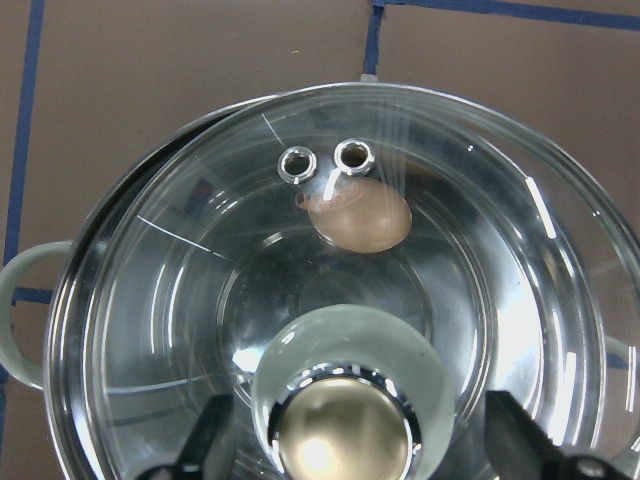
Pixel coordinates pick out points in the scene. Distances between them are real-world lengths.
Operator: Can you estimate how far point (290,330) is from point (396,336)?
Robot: Taking depth into account, point (396,336) and point (290,330) are 36 millimetres apart.
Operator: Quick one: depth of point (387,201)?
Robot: Point (387,201) lies at roughly 247 millimetres from the camera.
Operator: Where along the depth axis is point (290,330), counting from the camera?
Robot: Relative to the camera, point (290,330) sits at a depth of 157 millimetres.
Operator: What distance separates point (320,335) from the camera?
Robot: The scene depth at point (320,335) is 151 millimetres.
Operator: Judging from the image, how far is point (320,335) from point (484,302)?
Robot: The segment joining point (320,335) and point (484,302) has a length of 127 millimetres.
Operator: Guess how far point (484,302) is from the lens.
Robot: The estimated depth of point (484,302) from the camera is 245 millimetres.
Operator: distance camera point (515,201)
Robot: Seen from the camera, point (515,201) lies at a depth of 204 millimetres.
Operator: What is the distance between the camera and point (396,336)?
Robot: Measured from the camera, point (396,336) is 153 millimetres away.
